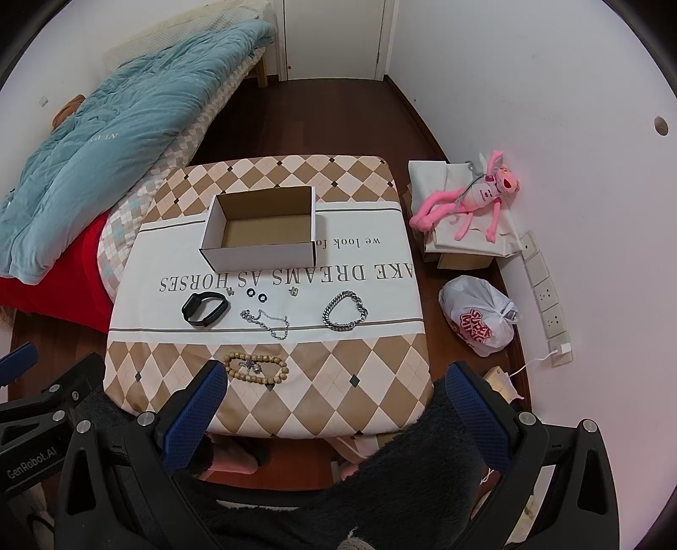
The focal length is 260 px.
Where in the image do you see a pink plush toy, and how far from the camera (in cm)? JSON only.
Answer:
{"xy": [470, 198], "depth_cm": 80.2}

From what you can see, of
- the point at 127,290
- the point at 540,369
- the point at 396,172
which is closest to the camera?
the point at 127,290

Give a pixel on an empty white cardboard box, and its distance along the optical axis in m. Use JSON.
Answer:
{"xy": [258, 253], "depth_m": 0.384}

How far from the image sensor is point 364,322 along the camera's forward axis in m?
0.395

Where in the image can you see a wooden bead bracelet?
(257,366)

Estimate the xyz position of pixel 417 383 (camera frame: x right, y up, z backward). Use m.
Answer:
(0.121, -0.142, -0.356)

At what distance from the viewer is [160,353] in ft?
1.156

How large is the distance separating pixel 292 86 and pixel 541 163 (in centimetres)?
199.6

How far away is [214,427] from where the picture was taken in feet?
1.039

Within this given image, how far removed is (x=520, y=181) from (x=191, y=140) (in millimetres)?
1099

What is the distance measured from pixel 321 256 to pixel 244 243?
0.143m

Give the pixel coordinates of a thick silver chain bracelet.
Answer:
[345, 311]

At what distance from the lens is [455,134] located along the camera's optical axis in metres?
1.019

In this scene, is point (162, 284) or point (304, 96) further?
point (304, 96)

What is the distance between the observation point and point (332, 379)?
356 mm

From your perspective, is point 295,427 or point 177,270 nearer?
point 295,427

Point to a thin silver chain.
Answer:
[266, 320]

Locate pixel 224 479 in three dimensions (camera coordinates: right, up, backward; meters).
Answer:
(-0.355, -0.607, -0.607)

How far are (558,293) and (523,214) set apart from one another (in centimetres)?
29.6

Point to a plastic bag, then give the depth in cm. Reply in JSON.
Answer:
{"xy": [480, 315], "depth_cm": 69.7}

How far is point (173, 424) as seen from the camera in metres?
0.063

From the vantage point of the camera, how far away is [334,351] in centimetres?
37.4

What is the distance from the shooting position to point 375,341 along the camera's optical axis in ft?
1.255
